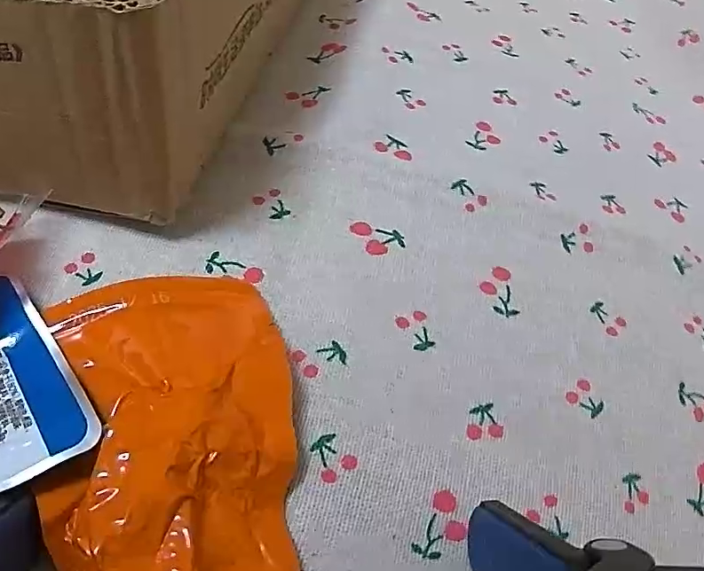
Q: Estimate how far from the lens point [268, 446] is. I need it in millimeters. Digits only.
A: 147
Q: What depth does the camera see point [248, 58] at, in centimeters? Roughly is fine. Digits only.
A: 21
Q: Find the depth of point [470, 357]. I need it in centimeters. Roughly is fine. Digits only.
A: 18
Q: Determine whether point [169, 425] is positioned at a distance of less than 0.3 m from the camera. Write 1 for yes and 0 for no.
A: 1
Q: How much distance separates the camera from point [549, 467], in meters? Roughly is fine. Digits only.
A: 0.16
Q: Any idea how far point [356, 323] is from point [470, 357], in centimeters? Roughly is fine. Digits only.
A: 3
